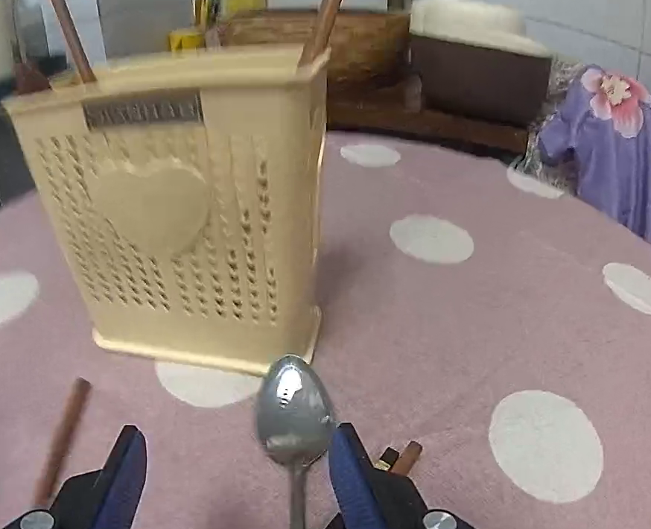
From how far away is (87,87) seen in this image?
0.156 meters

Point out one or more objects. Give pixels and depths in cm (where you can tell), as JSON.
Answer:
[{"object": "basket", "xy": [179, 232], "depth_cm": 19.2}, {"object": "metal spoon", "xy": [294, 434]}]

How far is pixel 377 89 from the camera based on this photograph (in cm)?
79.0

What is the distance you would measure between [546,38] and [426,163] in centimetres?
77.5

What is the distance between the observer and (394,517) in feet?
0.258

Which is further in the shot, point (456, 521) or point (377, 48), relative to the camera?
point (377, 48)

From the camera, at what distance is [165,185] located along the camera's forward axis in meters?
0.178

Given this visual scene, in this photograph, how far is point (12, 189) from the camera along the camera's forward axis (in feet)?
2.584

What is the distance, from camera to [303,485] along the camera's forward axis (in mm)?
179

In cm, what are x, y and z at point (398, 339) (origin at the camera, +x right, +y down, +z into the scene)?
(4.3, 4.3, 26.3)

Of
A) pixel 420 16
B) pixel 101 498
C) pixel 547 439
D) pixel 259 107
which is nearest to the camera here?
pixel 101 498

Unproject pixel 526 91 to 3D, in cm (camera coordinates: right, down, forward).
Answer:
(31.6, -26.7, 61.9)

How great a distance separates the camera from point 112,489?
77 mm

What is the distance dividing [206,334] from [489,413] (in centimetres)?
15.4

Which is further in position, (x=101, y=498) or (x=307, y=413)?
(x=307, y=413)

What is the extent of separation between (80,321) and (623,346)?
1.204ft

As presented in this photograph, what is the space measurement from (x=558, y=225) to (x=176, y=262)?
0.352 metres

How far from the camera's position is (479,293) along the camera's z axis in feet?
0.992
